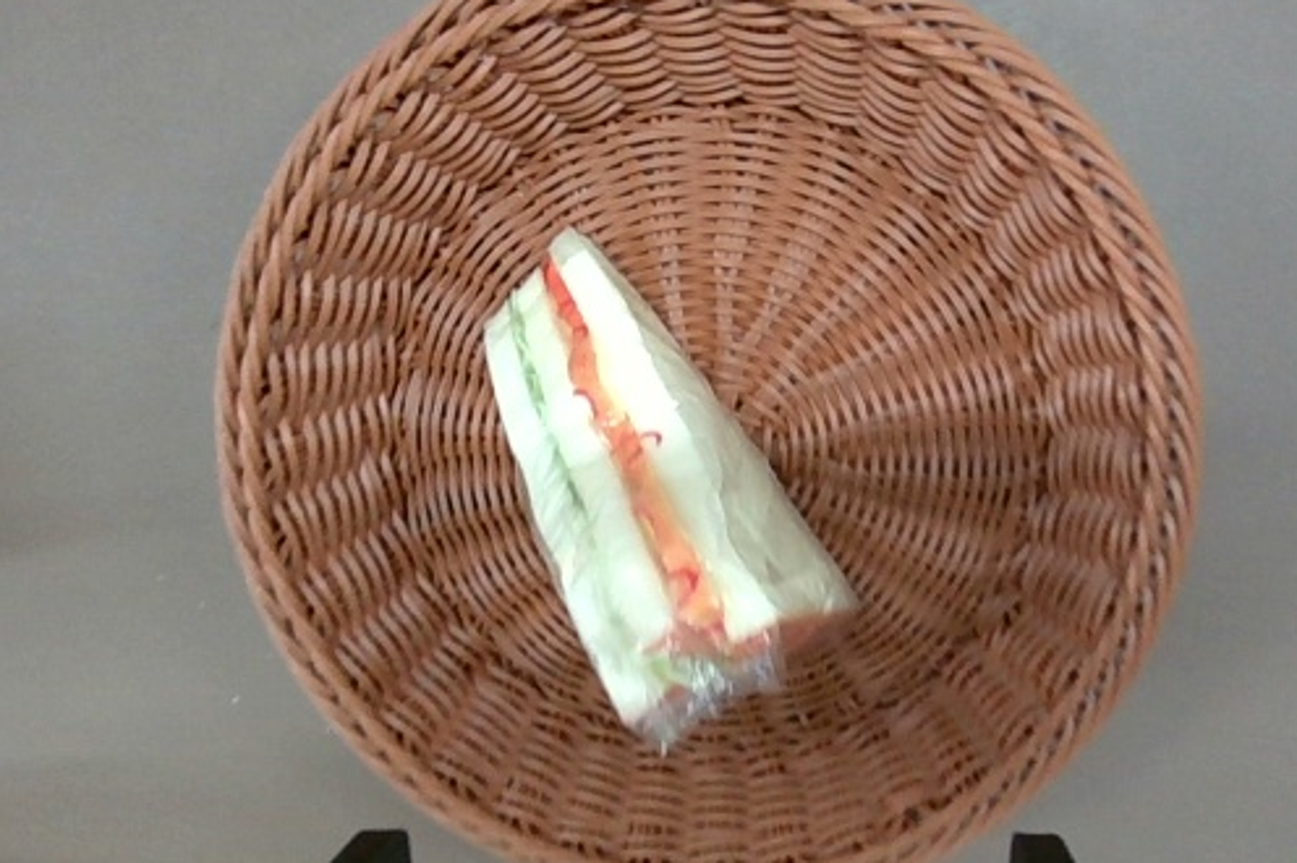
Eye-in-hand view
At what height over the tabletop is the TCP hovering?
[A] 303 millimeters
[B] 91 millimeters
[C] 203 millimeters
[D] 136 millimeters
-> C
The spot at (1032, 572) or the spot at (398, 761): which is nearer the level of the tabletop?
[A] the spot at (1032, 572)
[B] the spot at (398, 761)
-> A
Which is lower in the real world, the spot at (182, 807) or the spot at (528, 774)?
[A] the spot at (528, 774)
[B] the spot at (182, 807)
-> B
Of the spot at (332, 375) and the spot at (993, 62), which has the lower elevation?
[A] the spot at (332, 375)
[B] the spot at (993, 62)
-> A
